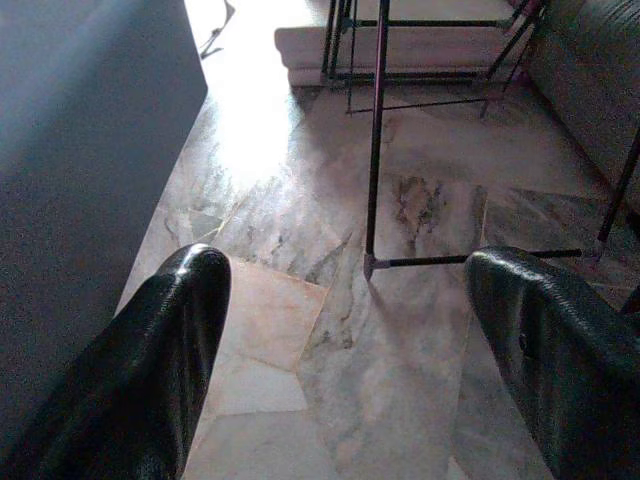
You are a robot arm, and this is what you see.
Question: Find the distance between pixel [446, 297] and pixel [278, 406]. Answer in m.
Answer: 0.42 meters

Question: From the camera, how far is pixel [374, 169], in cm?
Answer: 78 centimeters

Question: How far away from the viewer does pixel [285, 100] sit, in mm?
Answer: 1322 millimeters

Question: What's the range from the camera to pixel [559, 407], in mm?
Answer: 67 millimeters

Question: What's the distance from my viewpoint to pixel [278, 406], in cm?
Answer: 73 centimeters

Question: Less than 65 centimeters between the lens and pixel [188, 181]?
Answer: Nope

